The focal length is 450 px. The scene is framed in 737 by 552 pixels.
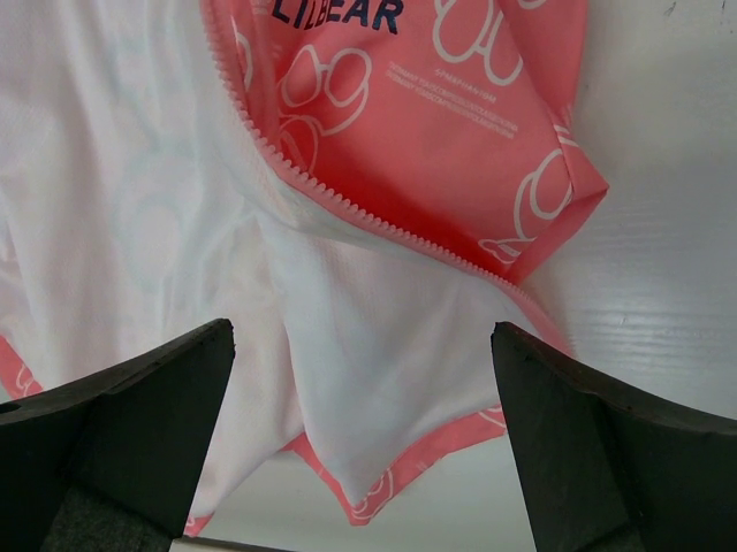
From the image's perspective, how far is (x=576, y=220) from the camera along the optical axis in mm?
197

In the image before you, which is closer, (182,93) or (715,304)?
(715,304)

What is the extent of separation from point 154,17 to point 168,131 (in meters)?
0.06

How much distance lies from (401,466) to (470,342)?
9.7 cm

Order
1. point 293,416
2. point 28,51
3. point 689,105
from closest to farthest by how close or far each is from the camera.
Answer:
point 689,105, point 293,416, point 28,51

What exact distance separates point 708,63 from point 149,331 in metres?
0.36

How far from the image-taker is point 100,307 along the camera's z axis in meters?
0.33

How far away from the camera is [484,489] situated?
29.1 cm

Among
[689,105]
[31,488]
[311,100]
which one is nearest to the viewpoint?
[31,488]

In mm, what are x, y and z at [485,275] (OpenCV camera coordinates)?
(46, 1, 193)

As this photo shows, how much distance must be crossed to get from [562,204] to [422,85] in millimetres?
66

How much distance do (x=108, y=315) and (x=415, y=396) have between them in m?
0.24

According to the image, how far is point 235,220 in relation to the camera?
0.883 ft

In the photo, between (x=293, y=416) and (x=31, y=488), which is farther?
(x=293, y=416)

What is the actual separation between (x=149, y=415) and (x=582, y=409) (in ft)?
0.29

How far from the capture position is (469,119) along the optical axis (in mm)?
158

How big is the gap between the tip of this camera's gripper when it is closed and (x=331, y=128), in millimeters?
81

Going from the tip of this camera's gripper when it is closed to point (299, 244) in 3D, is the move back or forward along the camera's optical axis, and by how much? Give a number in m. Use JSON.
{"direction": "forward", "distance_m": 0.068}

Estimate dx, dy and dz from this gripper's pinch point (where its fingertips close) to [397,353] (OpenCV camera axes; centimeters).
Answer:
(1.6, 2.3, 8.5)

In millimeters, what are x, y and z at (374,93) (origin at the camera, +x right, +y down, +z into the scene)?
(-1, -64, 160)

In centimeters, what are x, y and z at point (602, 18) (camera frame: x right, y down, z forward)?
(10.1, -11.4, 20.1)

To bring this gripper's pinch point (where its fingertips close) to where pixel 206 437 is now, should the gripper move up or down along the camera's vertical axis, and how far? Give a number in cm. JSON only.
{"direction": "down", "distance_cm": 2.8}

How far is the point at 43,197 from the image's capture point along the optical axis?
0.32 m

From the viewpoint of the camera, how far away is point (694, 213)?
21.4 cm

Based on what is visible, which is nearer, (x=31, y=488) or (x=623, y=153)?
(x=31, y=488)

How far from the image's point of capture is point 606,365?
0.808ft

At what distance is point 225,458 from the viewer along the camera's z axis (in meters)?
0.26
